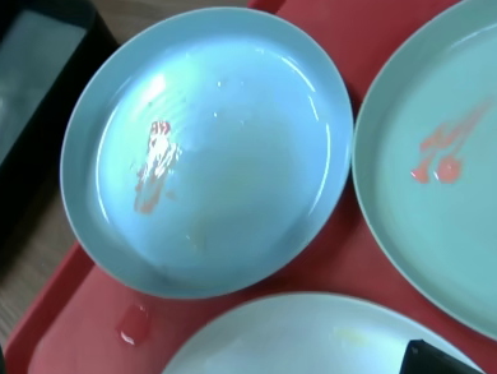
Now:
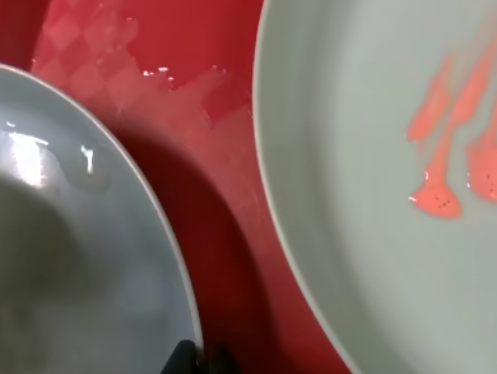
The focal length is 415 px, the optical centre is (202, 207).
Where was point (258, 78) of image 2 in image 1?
[364, 103]
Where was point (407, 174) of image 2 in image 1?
[412, 162]
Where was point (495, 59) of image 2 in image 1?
[464, 127]
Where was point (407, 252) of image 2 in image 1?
[400, 192]
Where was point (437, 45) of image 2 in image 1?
[444, 114]
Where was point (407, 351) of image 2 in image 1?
[386, 227]
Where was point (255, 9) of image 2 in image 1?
[371, 72]
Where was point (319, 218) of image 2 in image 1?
[369, 168]
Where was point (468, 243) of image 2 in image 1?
[426, 194]
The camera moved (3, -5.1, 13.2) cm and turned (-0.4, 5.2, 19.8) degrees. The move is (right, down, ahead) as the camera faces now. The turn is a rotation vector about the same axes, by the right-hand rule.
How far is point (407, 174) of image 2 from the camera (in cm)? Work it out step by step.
Match in image 1: (412, 162)
Lens distortion: small
Without the rotation = (412, 162) rotated by (0.4, -5.2, -19.8) degrees = (341, 101)
Shift in y = 101 − 174 = -73 px
Pixels from centre = 101 − 207 = -106 px
Depth = (focal length × move down − pixels from centre × move ahead) / shift = (415 × (-5.1) − (-106) × 13.2) / (-73) = (-2116.5 − (-1399.2)) / (-73) = -717.3 / (-73) = 9.8 cm
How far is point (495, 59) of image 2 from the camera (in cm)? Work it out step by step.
Match in image 1: (464, 127)
Lens distortion: small
Without the rotation = (464, 127) rotated by (0.4, -5.2, -19.8) degrees = (375, 54)
Shift in x = 375 − 495 = -120 px
Pixels from centre = 375 − 202 = 173 px
Depth = (focal length × move right − pixels from centre × move ahead) / shift = (415 × 3 − 173 × 13.2) / (-120) = (1245 − 2283.6) / (-120) = -1038.6 / (-120) = 8.7 cm
